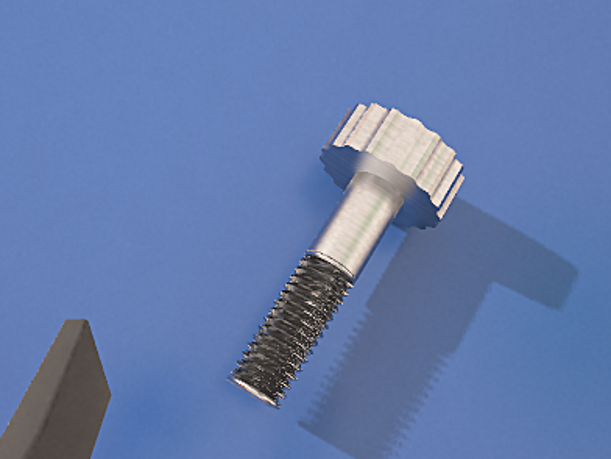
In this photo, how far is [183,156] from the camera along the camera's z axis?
0.905ft

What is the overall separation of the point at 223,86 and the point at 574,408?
0.179m

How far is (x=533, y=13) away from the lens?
31.7cm

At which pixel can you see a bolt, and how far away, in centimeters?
[377,189], 25.0 centimeters

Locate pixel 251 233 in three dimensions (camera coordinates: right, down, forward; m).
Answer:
(-0.019, 0.001, 0.274)

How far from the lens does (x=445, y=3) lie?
310 mm

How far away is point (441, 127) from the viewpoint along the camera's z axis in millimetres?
297

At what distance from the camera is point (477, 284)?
0.285m

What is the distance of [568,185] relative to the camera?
30.2 cm

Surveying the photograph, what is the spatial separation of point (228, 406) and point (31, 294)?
2.93 inches

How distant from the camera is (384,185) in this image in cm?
25.1

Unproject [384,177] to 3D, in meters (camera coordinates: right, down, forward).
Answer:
(0.026, -0.017, 0.250)

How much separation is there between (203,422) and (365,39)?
6.17 inches

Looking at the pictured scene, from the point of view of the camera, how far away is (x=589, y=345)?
0.945ft
